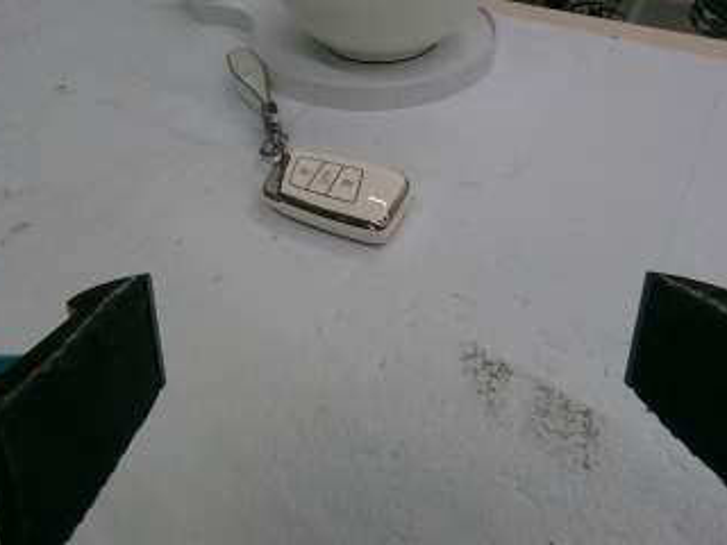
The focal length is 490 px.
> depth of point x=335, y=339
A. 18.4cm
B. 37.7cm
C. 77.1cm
A
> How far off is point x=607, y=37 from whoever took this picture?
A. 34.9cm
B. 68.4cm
A
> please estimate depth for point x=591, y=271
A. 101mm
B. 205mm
B
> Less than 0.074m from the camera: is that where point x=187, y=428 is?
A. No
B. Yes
A
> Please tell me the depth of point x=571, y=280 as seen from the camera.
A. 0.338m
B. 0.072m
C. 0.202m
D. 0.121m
C
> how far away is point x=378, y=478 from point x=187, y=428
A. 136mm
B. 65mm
B
